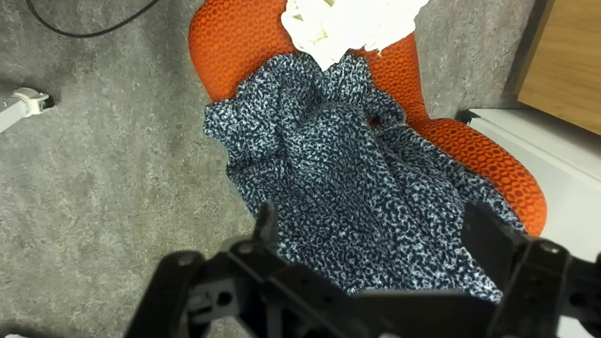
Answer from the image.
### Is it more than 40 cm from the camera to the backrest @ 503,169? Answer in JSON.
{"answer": true}

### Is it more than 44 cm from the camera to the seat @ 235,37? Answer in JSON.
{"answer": true}

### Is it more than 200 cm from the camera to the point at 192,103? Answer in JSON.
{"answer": false}

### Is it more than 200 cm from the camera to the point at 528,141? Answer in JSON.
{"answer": false}

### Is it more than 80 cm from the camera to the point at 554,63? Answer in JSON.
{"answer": true}

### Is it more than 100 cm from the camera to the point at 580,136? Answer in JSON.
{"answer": true}

